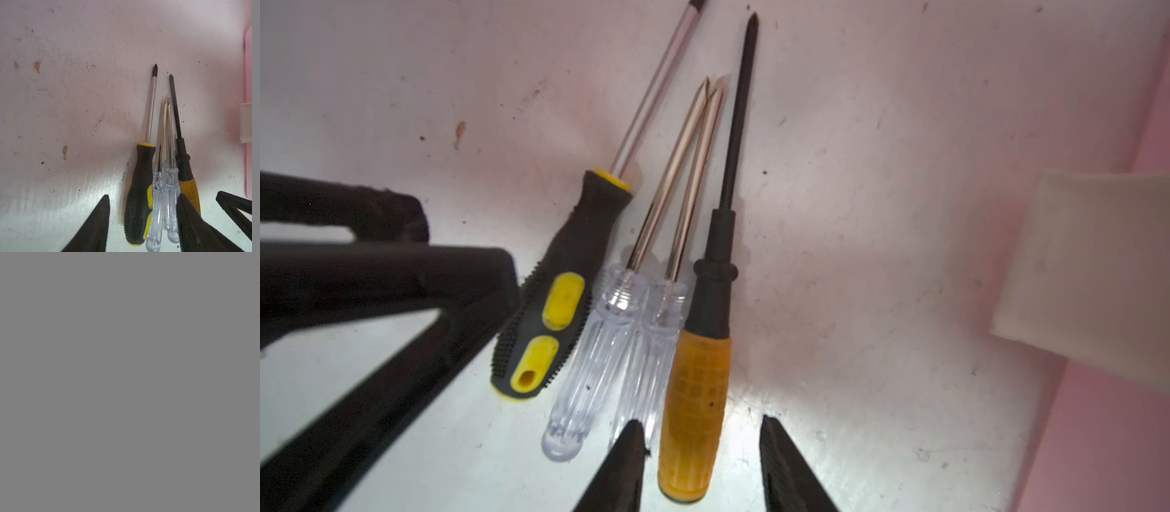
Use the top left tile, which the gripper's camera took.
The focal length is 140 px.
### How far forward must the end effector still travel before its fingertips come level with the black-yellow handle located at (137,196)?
2.2 centimetres ahead.

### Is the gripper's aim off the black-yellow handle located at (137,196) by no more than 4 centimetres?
Yes

